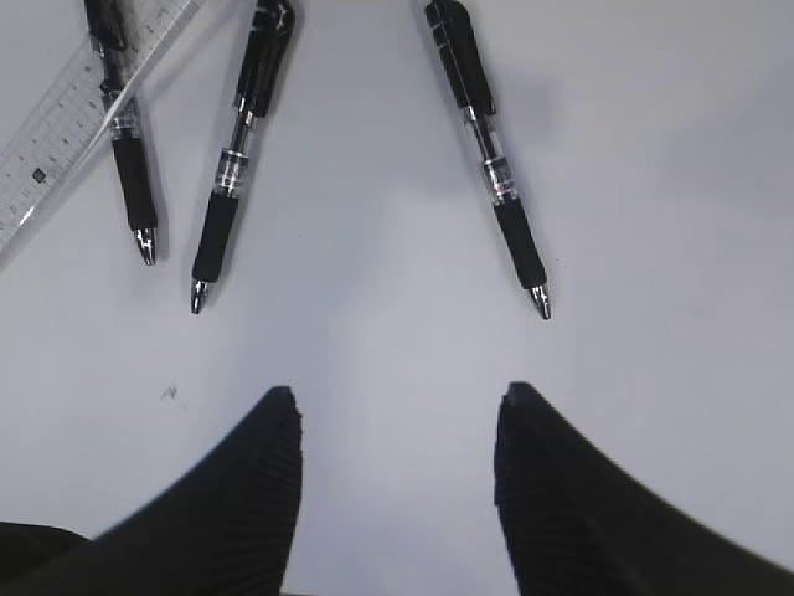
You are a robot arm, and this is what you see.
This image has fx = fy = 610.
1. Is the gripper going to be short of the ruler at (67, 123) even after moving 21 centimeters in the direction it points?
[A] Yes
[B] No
[B]
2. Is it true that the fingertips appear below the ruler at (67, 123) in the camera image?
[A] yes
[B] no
[A]
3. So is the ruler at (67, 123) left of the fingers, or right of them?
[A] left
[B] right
[A]
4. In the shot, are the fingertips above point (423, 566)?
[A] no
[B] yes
[B]
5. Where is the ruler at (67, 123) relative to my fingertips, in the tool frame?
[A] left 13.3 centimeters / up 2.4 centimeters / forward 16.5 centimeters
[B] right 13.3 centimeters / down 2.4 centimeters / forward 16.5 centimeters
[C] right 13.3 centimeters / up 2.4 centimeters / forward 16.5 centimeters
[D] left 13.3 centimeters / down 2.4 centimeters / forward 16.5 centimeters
[A]
